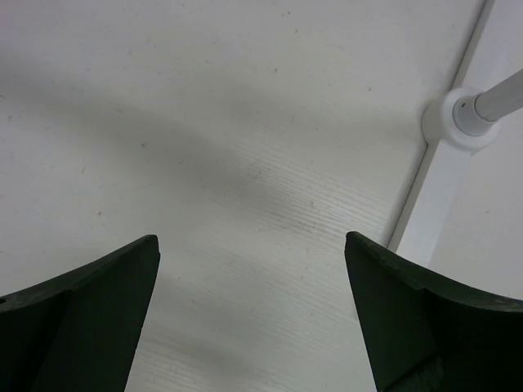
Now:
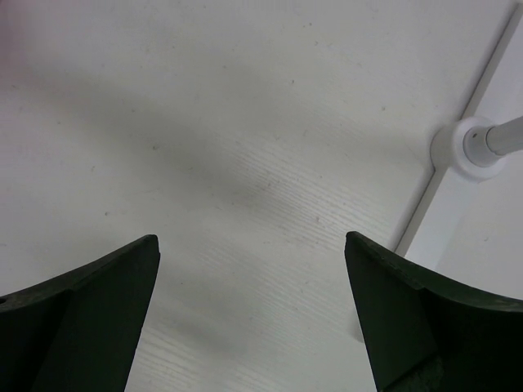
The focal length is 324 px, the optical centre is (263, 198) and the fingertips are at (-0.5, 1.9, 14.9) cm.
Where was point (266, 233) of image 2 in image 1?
[261, 222]
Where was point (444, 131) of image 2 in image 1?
[434, 105]
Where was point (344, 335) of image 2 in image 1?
[348, 318]
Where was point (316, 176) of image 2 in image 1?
[307, 161]
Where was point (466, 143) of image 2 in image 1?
[455, 114]
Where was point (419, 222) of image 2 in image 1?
[416, 199]
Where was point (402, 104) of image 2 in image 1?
[388, 82]
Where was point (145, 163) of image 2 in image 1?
[135, 161]
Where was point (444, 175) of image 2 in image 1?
[437, 149]
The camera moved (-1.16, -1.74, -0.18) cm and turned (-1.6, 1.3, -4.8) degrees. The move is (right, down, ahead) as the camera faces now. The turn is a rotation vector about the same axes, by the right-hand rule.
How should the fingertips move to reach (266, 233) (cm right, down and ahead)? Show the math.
Match in image 1: (261, 222)
Lens distortion: small
Without the rotation = (261, 222) rotated by (1.6, -1.3, 4.8) degrees = (252, 212)
Disparity in y = 212 - 233 = -21 px
Pixels from centre = 212 - 198 = 14 px
Depth = (focal length * move down - pixels from centre * move ahead) / disparity = (324 * (-1.74) - 14 * (-0.18)) / (-21) = (-563.76 - (-2.52)) / (-21) = -561.24 / (-21) = 26.7 cm
Right of the camera = (x - centre x) * depth / focal length = (266 - 263) * 26.7 / 324 = 0.2 cm
Down from the camera = (y - centre y) * depth / focal length = (233 - 198) * 26.7 / 324 = 2.9 cm
From the fingertips = (right, down, depth) - fingertips = (0.2, 2.9, 26.7) - (-0.5, 1.9, 14.9) = (0.7, 1.0, 11.8) cm
Would closing now pinch that exact spot? no
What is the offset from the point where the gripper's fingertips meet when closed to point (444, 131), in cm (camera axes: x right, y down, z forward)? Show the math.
Match in image 1: (434, 105)
Lens distortion: small
Without the rotation = (434, 105) rotated by (1.6, -1.3, 4.8) degrees = (433, 111)
Disparity in y = 111 - 131 = -20 px
Pixels from centre = 111 - 198 = -87 px
Depth = (focal length * move down - pixels from centre * move ahead) / disparity = (324 * (-1.74) - (-87) * (-0.18)) / (-20) = (-563.76 - 15.66) / (-20) = -579.42 / (-20) = 29.0 cm
Right of the camera: about 16.5 cm
Down from the camera: about -6.1 cm
From the fingertips = (right, down, depth) - fingertips = (16.5, -6.1, 29.0) - (-0.5, 1.9, 14.9) = (17.0, -8.0, 14.1) cm
Would closing now pinch that exact spot? no
